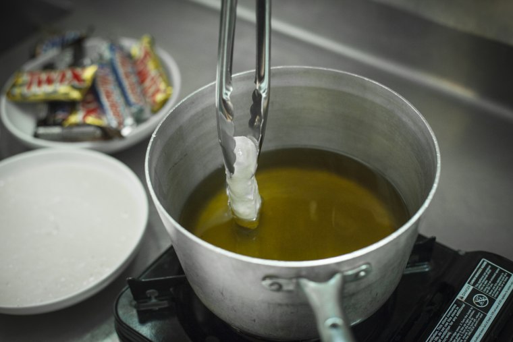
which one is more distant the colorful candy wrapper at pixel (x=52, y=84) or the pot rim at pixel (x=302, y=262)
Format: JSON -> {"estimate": "colorful candy wrapper"}
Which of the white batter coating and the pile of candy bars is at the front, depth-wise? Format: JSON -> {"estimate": "white batter coating"}
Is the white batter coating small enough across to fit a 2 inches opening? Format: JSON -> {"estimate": true}
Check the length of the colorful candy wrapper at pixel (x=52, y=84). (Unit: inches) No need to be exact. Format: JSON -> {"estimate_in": 4}
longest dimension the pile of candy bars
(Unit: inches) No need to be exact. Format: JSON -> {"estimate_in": 7}
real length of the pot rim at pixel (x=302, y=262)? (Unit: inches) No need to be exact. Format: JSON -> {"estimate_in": 7}
